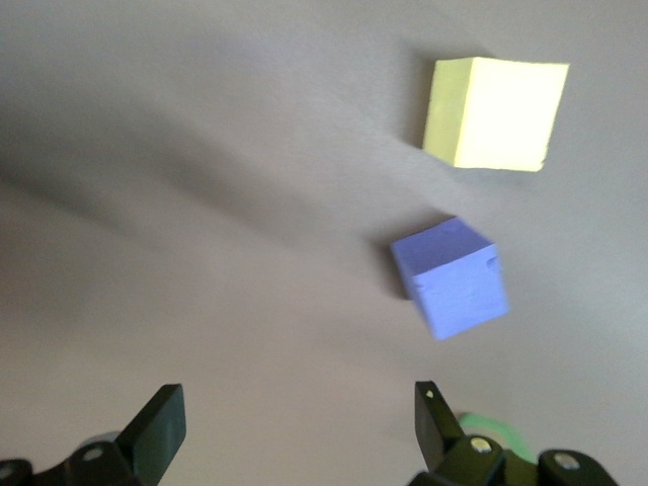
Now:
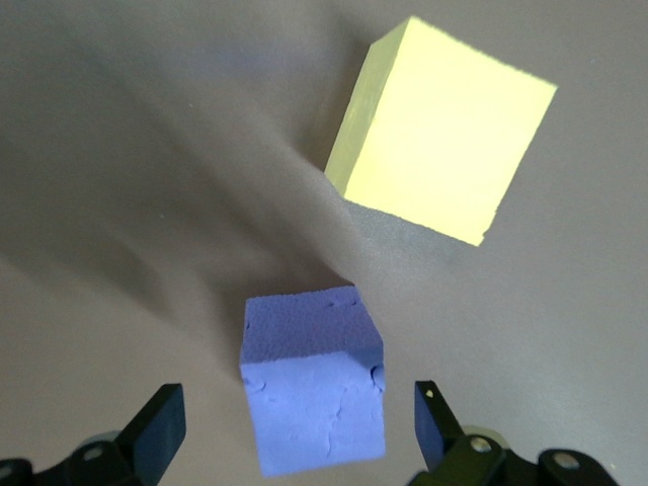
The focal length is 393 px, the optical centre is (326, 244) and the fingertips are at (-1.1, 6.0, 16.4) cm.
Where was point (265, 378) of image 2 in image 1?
[427, 281]
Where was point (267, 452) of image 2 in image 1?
[437, 325]
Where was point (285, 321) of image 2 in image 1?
[423, 248]
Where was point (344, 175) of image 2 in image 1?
[450, 153]
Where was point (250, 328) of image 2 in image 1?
[404, 257]
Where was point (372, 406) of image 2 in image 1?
[492, 284]
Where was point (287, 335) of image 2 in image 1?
[429, 255]
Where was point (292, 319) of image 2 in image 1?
[427, 246]
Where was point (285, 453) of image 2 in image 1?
[447, 323]
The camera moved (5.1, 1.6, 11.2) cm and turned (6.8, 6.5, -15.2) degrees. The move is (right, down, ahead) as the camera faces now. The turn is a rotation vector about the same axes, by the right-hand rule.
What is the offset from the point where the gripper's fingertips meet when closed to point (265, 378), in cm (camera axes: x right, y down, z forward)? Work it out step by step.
Match in image 1: (427, 281)
Lens distortion: small
With the camera's turn undone = (427, 281) rotated by (-6.8, -6.5, 15.2) degrees = (363, 347)
Shift in x = 363 - 265 = 98 px
Pixels from centre = 363 - 326 = 37 px
Depth = (focal length × move right - pixels from centre × move ahead) / shift = (393 × 5.1 - 37 × 11.2) / 98 = (2004.3 - 414.4) / 98 = 1589.9 / 98 = 16.2 cm
Right of the camera = (x - centre x) × depth / focal length = (265 - 326) × 16.2 / 393 = -2.5 cm
Down from the camera = (y - centre y) × depth / focal length = (378 - 244) × 16.2 / 393 = 5.5 cm
Offset = (right, down, depth) - fingertips = (-2.5, 5.5, 16.2) - (-1.1, 6.0, 16.4) = (-1.4, -0.5, -0.2) cm
Between the fingers? yes
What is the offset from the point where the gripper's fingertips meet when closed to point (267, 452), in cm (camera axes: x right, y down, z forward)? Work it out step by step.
Match in image 1: (437, 325)
Lens distortion: small
With the camera's turn undone = (437, 325) rotated by (-6.8, -6.5, 15.2) degrees = (362, 393)
Shift in x = 362 - 267 = 95 px
Pixels from centre = 362 - 326 = 36 px
Depth = (focal length × move right - pixels from centre × move ahead) / shift = (393 × 5.1 - 36 × 11.2) / 95 = (2004.3 - 403.2) / 95 = 1601.1 / 95 = 16.9 cm
Right of the camera = (x - centre x) × depth / focal length = (267 - 326) × 16.9 / 393 = -2.5 cm
Down from the camera = (y - centre y) × depth / focal length = (452 - 244) × 16.9 / 393 = 8.9 cm
Offset = (right, down, depth) - fingertips = (-2.5, 8.9, 16.9) - (-1.1, 6.0, 16.4) = (-1.4, 2.9, 0.5) cm
Between the fingers? no
